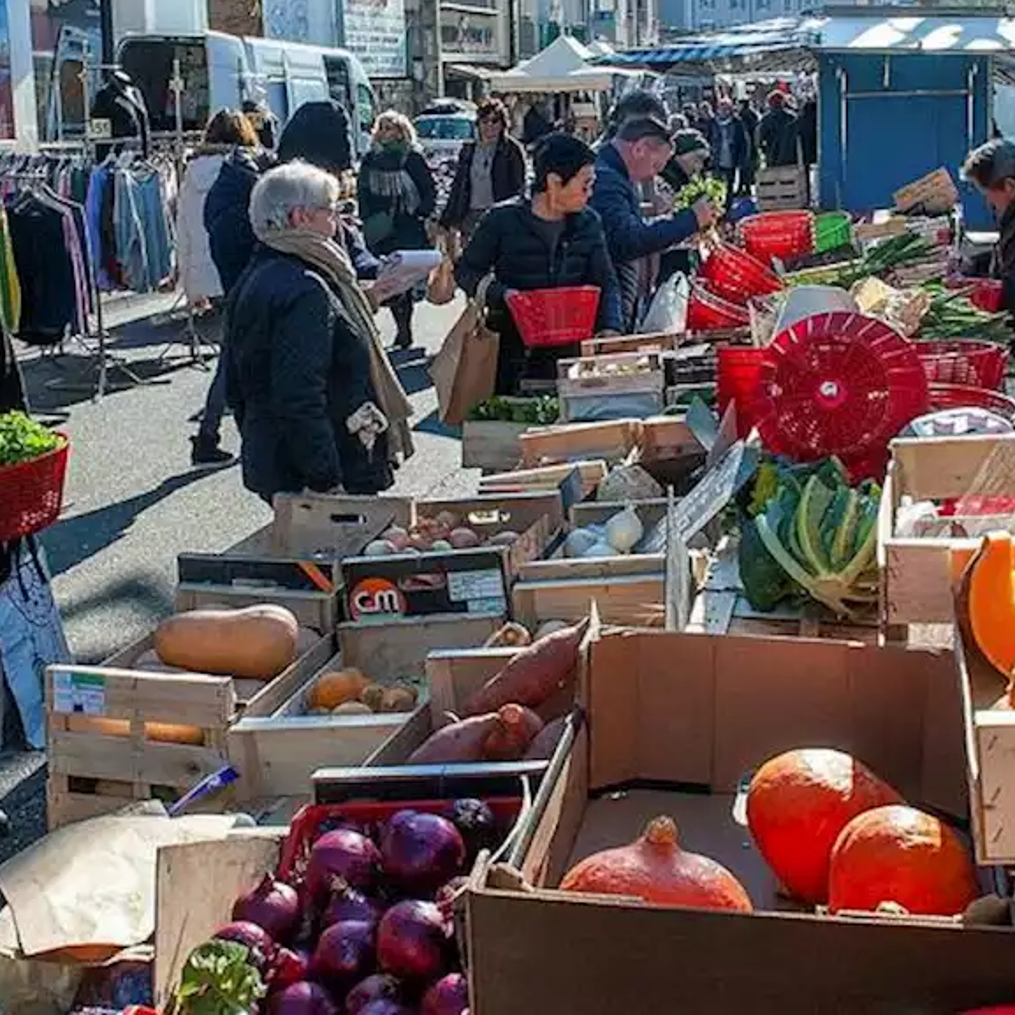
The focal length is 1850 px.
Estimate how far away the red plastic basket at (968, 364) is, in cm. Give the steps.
Edges: (917, 350), (1010, 359)
Actual size: about 24.9 cm
Apparent size = sqrt((1010 - 917)^2 + (359 - 350)^2) = 93 px
Distance from the camera = focal length * actual size / apparent size = 1850 * 24.9 / 93 = 495.3 cm
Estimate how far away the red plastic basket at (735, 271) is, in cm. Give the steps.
Edges: (709, 250), (778, 292)
Actual size: about 34.3 cm
Apparent size = sqrt((778 - 709)^2 + (292 - 250)^2) = 81 px
Distance from the camera = focal length * actual size / apparent size = 1850 * 34.3 / 81 = 783.4 cm
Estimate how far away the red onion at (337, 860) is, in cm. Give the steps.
Edges: (306, 861), (379, 861)
Actual size: about 11.6 cm
Apparent size = 379 - 306 = 73 px
Distance from the camera = focal length * actual size / apparent size = 1850 * 11.6 / 73 = 294.0 cm
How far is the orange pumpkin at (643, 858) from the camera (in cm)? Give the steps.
Edges: (560, 879), (752, 903)
Actual size: about 24.7 cm
Apparent size = sqrt((752 - 560)^2 + (903 - 879)^2) = 193 px
Distance from the camera = focal length * actual size / apparent size = 1850 * 24.7 / 193 = 236.8 cm
